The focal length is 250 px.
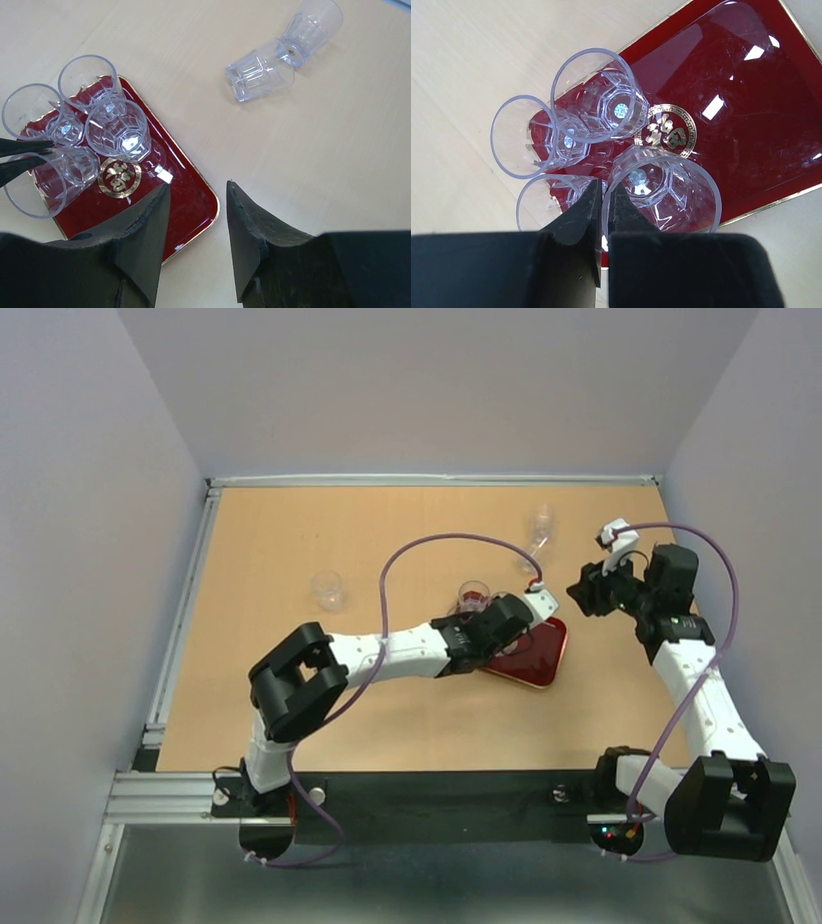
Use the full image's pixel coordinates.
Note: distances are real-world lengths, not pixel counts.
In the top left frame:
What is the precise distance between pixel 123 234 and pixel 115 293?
1.7 centimetres

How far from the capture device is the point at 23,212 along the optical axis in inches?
12.07

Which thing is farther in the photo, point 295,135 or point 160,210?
point 295,135

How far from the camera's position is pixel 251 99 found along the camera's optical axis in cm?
34.9

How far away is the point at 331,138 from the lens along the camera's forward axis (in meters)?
0.34

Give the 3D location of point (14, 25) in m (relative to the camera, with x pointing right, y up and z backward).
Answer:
(-0.286, 0.194, -0.374)

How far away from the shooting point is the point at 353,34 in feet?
1.24

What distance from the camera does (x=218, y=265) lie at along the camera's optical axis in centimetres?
29.7

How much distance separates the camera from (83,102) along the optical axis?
328 mm

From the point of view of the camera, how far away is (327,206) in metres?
0.32

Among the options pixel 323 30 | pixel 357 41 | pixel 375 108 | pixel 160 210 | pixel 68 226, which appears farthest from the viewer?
pixel 357 41

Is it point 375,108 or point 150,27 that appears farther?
point 150,27

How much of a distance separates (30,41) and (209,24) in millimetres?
264

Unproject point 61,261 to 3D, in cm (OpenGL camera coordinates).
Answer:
(-2.5, -1.9, -4.4)

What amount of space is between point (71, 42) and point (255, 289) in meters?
0.42

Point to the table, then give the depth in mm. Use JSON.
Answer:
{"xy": [333, 160], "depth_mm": 330}

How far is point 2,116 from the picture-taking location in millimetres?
264

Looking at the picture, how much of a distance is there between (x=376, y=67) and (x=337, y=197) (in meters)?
0.20
